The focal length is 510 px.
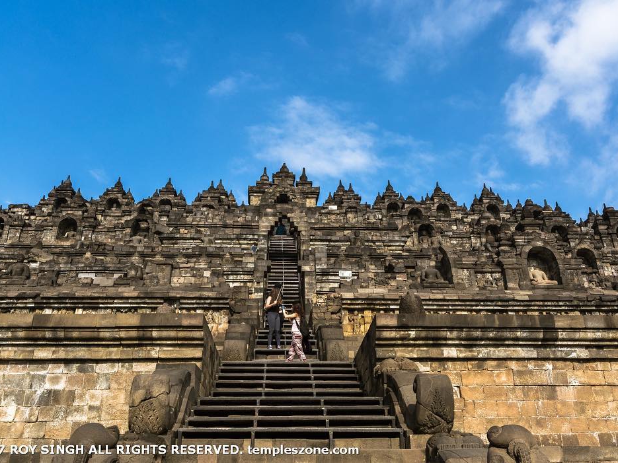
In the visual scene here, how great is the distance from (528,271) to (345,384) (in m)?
17.3

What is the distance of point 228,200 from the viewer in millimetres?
47004

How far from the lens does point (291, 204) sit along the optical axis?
32.7m

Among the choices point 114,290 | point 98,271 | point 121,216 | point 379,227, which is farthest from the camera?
point 121,216

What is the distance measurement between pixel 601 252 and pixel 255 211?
23.0 metres

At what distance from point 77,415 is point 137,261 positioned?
1682 cm

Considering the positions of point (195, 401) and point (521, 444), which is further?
point (195, 401)

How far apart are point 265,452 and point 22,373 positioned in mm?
4358

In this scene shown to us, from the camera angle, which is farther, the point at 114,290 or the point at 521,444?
the point at 114,290

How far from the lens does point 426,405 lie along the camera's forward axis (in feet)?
23.4

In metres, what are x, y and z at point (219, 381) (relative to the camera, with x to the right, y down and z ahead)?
(-1.67, 2.82, 9.60)

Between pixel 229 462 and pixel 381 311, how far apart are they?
11828 millimetres

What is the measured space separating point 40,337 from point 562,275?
78.5ft

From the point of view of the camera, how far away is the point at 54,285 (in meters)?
20.8

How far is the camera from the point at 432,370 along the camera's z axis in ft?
29.3

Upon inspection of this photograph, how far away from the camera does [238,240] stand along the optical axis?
29.1 m

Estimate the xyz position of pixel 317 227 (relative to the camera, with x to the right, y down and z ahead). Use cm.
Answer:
(54, -25, 3212)

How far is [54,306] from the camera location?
18198 mm

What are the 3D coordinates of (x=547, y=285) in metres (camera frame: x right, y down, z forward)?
(10.93, 2.48, 23.37)

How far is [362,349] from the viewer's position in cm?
1020

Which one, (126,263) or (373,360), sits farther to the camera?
(126,263)

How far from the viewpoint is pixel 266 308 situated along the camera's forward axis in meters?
12.8

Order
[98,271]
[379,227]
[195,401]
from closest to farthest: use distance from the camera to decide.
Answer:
[195,401] < [98,271] < [379,227]
